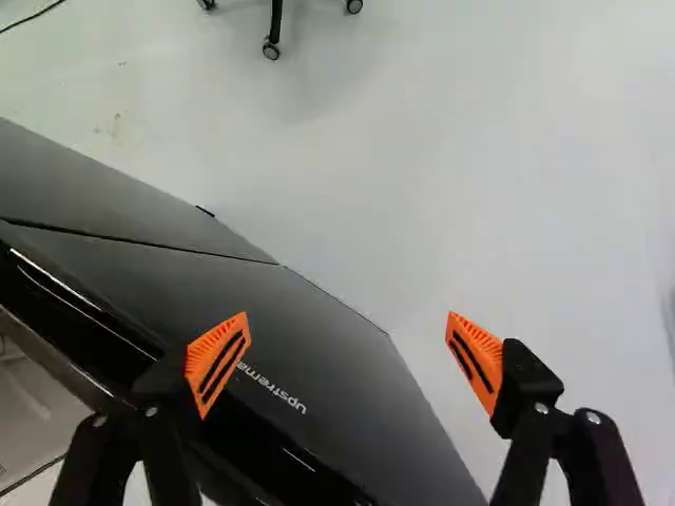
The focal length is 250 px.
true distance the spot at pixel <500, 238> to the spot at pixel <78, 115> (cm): 178.0
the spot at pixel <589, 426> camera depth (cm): 9.6
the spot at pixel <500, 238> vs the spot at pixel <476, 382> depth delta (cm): 78.8
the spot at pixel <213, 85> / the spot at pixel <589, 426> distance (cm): 135.5
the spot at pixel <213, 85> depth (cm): 100.5
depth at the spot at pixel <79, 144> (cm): 100.7
